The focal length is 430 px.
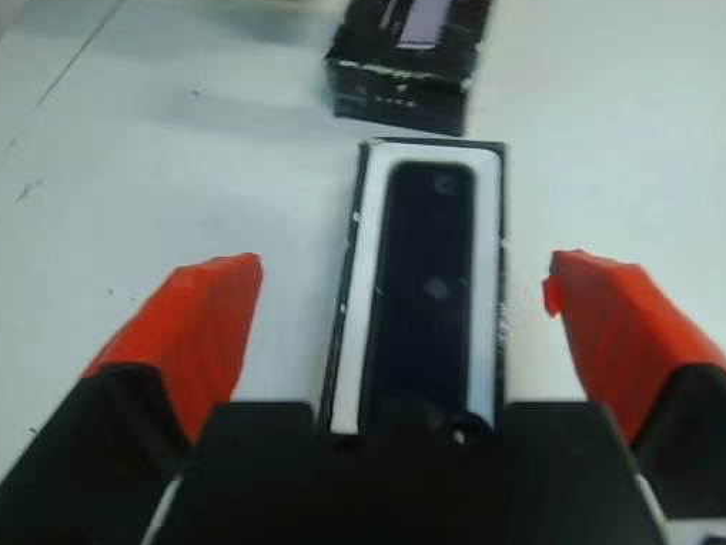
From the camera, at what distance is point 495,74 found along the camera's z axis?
0.616ft

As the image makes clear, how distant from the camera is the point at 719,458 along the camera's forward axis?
2.43 inches

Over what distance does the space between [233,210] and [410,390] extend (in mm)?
101

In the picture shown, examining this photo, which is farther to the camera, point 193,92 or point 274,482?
point 193,92

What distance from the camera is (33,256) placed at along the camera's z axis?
0.171 m

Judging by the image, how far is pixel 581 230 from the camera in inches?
5.95

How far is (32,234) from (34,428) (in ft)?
0.247

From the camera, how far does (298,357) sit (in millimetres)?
142

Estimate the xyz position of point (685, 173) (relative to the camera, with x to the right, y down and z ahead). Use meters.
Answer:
(0.124, -0.039, 0.156)

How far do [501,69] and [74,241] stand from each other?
0.613 feet

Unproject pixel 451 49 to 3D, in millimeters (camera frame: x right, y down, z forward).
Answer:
(33, -84, 164)

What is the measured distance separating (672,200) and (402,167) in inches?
4.04

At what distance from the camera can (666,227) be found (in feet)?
0.484

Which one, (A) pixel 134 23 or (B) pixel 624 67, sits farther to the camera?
(A) pixel 134 23

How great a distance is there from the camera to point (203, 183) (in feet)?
0.584

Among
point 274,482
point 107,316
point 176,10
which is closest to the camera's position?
point 274,482

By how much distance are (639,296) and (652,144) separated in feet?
0.375

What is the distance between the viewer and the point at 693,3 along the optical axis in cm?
19.4

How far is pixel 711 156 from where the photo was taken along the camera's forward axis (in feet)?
0.517

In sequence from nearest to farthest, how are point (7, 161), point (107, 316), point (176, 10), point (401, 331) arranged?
point (401, 331)
point (107, 316)
point (7, 161)
point (176, 10)

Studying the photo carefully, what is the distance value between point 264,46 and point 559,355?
18.6 cm

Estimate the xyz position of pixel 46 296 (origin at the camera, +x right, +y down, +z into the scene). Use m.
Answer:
(-0.113, 0.009, 0.163)

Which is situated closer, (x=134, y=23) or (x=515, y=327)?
(x=515, y=327)
